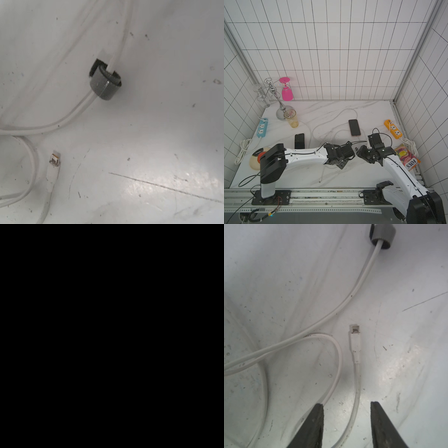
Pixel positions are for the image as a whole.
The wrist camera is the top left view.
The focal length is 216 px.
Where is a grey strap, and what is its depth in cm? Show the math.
Location: (104, 81)
Opposite edges: (93, 91), (109, 72)
Span in pixels = √((109 − 93)² + (91 − 72)²) = 25 px
Real span ≈ 1.5 cm
Depth = focal length × real span ÷ span in pixels = 216 × 1.5 ÷ 25 = 13.0 cm
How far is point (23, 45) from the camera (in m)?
0.18
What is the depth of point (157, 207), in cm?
15.0
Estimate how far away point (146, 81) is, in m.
0.13
